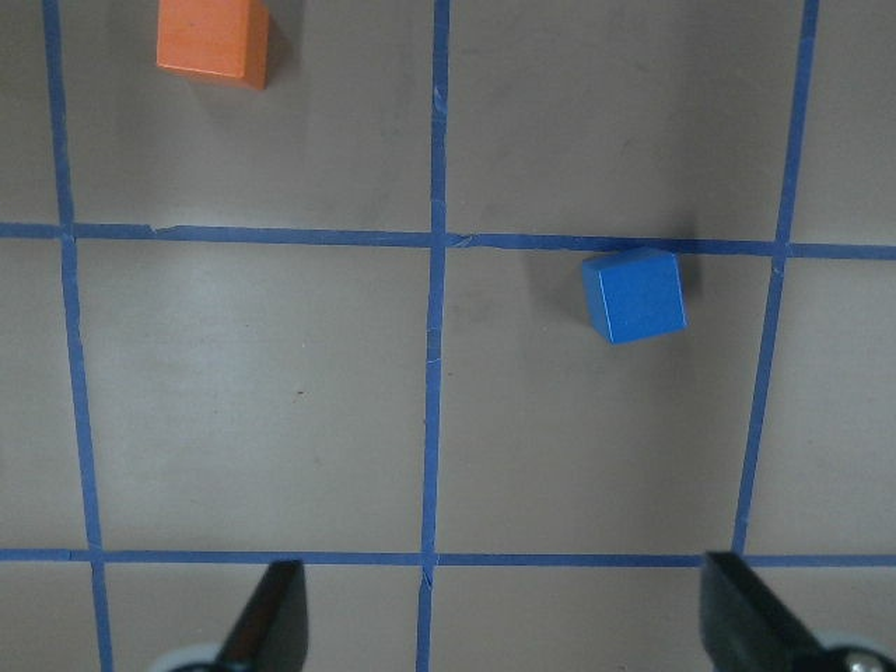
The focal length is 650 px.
Prompt: Compute the distance along the gripper's forward axis from the finger tips to the blue block.
Response: Roughly 24.7cm.

Prompt: gripper to the blue block: go left or go right?
Response: Right.

Prompt: I'm the arm. In my wrist camera, how far is the blue block above or below where I'm pointing?
Response: 6.0cm up.

